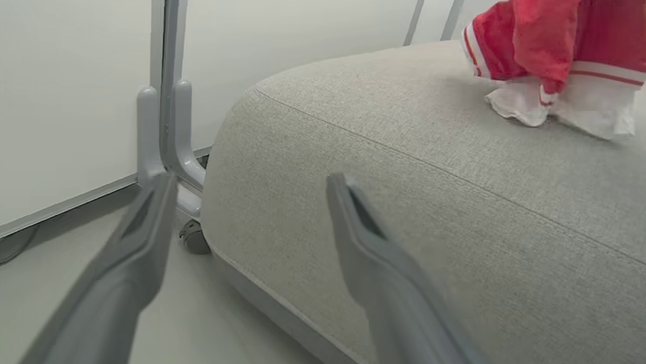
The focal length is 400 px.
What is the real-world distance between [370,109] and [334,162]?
0.069 m

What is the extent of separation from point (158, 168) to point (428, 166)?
52.7cm

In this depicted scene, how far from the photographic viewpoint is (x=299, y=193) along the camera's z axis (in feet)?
1.342

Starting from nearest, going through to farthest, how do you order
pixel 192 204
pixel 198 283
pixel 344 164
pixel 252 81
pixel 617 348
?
pixel 617 348, pixel 344 164, pixel 198 283, pixel 192 204, pixel 252 81

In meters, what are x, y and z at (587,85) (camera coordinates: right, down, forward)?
(0.260, -0.097, 0.421)

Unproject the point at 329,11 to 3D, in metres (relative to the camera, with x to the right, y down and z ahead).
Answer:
(0.019, -0.429, 0.993)

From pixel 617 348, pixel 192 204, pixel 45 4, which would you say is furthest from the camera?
pixel 192 204

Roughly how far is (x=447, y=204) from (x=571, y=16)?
0.211 metres

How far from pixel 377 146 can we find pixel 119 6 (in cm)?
43.1

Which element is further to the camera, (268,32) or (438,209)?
(268,32)

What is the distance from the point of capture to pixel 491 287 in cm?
33.1

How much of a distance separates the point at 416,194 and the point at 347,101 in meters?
0.128

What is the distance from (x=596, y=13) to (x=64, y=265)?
75.1cm

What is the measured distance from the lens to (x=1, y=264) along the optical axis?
54.5cm

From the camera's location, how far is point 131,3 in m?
0.537

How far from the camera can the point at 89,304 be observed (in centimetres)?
6.5

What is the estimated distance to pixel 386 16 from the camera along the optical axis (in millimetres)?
1261

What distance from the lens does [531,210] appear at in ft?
1.072

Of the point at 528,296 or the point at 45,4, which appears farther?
the point at 45,4

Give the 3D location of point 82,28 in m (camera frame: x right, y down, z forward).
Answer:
(-0.326, -0.210, 0.490)

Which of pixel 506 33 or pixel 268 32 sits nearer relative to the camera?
pixel 506 33

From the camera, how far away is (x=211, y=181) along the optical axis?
0.498 m

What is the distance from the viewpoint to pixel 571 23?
37.9cm
